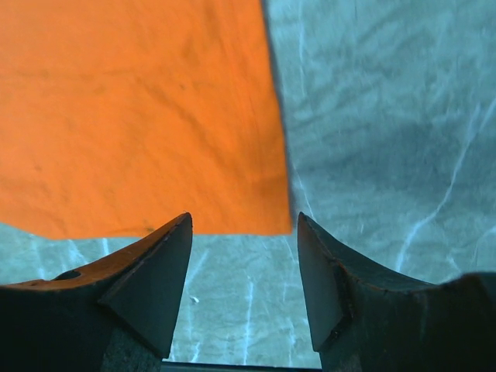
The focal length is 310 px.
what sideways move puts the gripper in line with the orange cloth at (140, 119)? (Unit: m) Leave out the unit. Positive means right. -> -0.066
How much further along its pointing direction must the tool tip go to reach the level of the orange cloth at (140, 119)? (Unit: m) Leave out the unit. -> 0.071
